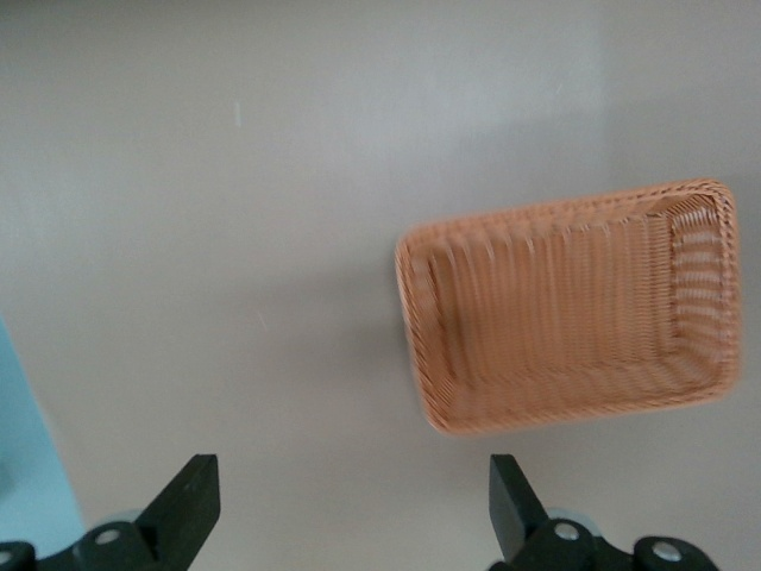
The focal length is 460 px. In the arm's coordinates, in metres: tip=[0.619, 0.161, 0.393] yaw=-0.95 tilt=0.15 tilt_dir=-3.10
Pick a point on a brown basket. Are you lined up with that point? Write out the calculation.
Brown basket: at (559, 309)
Going straight down, the gripper lands at: (401, 279)
Error right in the image ≈ 0.184 m
Error up in the image ≈ -0.047 m
Image right, in the arm's axes = (cos(yaw), sin(yaw)) = (cos(-0.95), sin(-0.95)) = (0.582, -0.813)
Image up, in the arm's axes = (-sin(yaw), cos(yaw)) = (0.813, 0.582)
Move = error right × image right + error up × image up = 0.184 × (0.582, -0.813) + (-0.047) × (0.813, 0.582) = (0.069, -0.177) m
Goal = tip + move = (0.619, 0.161) + (0.069, -0.177) = (0.688, -0.016) m
Distance to move = √(0.069² + (-0.177)²) = 0.190 m
Lined up (within 0.02 m)? 0.190 ≥ 0.02, so no
